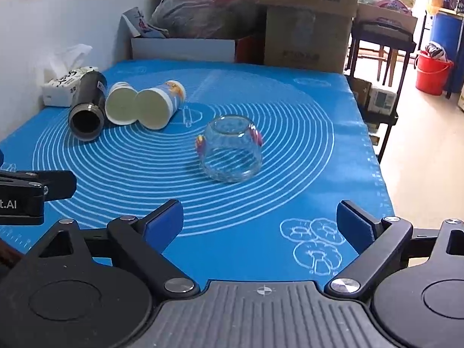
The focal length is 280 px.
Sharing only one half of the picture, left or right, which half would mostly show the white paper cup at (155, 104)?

left

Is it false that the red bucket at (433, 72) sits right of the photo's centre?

no

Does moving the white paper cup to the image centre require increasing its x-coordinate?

yes

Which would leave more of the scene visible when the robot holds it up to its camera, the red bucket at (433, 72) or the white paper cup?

the white paper cup

